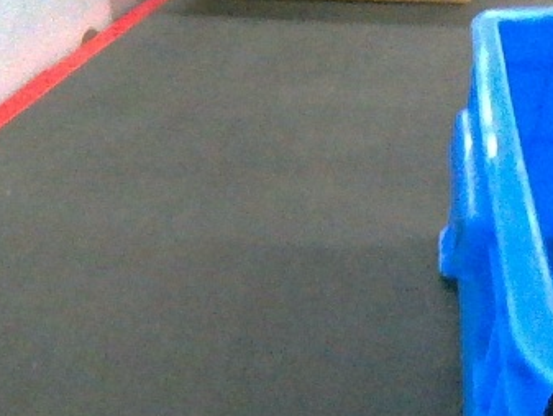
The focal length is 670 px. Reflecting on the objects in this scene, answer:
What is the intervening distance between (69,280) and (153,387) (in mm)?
143

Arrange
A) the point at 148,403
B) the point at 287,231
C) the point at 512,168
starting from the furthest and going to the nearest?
1. the point at 287,231
2. the point at 148,403
3. the point at 512,168

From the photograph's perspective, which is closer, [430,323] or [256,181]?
[430,323]

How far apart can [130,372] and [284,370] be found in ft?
0.329

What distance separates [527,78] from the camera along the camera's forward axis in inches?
17.98

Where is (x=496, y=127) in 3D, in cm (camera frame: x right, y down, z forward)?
(9.8, -3.5, 31.5)

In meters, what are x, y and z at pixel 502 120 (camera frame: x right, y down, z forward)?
(0.103, -0.039, 0.321)

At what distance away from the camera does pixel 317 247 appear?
0.541 meters

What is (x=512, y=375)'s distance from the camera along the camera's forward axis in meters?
0.212

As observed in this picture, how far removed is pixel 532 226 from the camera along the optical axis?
25.0cm

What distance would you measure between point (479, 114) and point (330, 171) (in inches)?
12.85

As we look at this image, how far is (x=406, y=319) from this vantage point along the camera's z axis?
46.3 cm

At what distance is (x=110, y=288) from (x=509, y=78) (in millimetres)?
315

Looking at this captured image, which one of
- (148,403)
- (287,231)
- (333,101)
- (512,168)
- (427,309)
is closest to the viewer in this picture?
(512,168)

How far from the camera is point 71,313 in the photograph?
18.56 inches

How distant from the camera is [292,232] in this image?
22.15 inches

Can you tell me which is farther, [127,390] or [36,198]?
[36,198]

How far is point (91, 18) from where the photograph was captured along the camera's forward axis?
1.076m

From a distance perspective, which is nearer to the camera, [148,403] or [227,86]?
[148,403]

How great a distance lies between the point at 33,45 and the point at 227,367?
69.1 centimetres

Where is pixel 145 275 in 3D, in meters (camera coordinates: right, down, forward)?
(-0.103, 0.053, 0.512)

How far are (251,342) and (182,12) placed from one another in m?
0.852

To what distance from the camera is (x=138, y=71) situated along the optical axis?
35.89 inches
